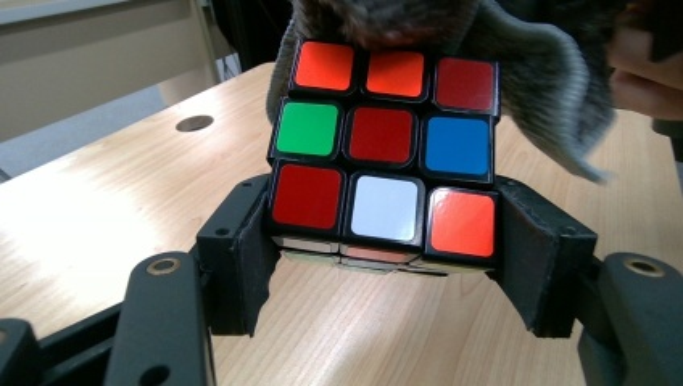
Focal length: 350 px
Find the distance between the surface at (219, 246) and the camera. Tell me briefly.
It's roughly 7.2 cm from the lens.
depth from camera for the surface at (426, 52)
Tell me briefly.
It's roughly 9.6 cm from the lens.
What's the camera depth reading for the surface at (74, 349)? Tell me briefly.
6.2 cm.
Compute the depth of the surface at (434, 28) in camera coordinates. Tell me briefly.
Maybe 10.6 cm.
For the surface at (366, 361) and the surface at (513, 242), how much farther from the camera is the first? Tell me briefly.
Roughly 11.5 cm.
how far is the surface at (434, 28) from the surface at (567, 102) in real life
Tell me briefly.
approx 5.4 cm
